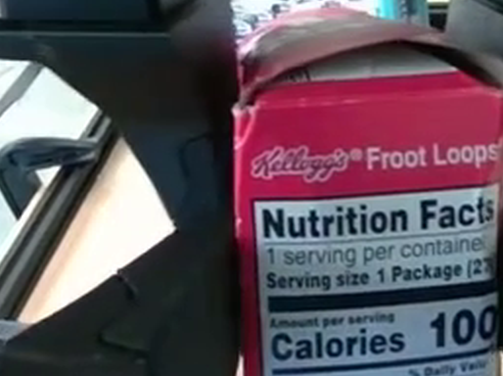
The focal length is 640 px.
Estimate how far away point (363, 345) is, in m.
0.09
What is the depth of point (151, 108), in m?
0.10
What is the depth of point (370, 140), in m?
0.09
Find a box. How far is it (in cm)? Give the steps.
Position in the image: (374, 108)
Opposite edges: (237, 234), (498, 234)
Size in the image = 498 − 237 = 261 px
Actual size ≈ 3.7 cm
Distance from the camera = focal length × actual size / size in the image = 640 × 3.7 / 261 = 9.1 cm
